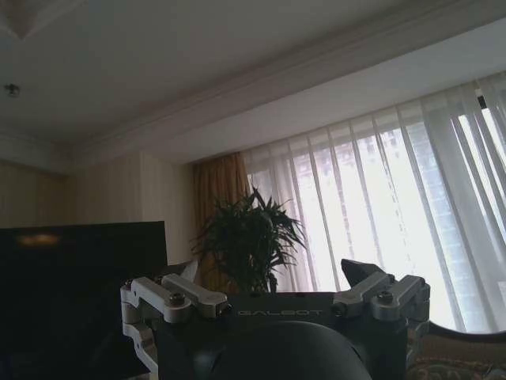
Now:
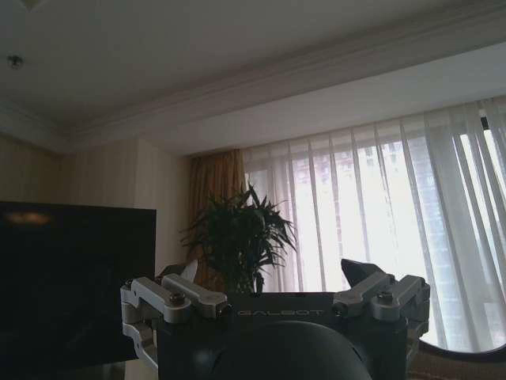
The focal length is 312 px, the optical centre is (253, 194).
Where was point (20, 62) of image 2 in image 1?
[17, 89]
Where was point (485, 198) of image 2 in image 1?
[489, 174]
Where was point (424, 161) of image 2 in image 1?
[425, 143]
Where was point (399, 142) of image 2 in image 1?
[398, 129]
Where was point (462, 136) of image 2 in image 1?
[460, 117]
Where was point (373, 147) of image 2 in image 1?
[372, 136]
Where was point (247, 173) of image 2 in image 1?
[249, 175]
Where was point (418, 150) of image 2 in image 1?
[417, 132]
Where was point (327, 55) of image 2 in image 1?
[317, 52]
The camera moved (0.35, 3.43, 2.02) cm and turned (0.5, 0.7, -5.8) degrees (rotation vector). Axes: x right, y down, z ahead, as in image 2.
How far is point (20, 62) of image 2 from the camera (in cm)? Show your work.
Match in image 1: (17, 89)
Lens distortion: small
Corrected for the turn = (17, 89) rotated by (-0.5, -0.7, 5.8) degrees = (24, 67)
Parallax in y = 67 - 62 = 5 px, too small to triangulate
Estimated depth ≈ 182.7 cm
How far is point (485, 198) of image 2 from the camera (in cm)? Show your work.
Match in image 1: (489, 174)
Lens distortion: small
Corrected for the turn = (489, 174) rotated by (-0.5, -0.7, 5.8) degrees = (484, 200)
Parallax in y = 200 - 198 = 2 px, too small to triangulate
Estimated depth ≈ 217.1 cm
